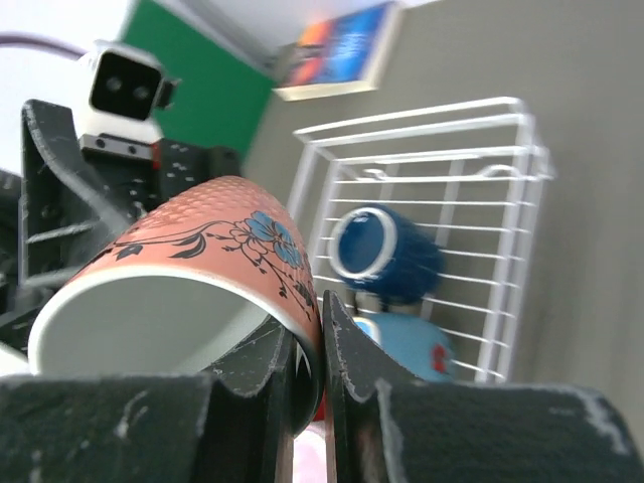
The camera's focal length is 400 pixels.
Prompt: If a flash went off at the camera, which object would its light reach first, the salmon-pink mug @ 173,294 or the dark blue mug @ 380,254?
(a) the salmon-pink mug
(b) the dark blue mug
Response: a

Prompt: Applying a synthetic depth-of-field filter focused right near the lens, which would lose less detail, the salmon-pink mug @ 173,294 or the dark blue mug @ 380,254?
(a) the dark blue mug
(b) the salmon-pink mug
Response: b

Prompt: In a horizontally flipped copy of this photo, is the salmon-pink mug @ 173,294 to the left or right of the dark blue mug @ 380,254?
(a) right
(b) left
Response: a

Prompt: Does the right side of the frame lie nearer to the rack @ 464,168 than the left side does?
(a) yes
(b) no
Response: a

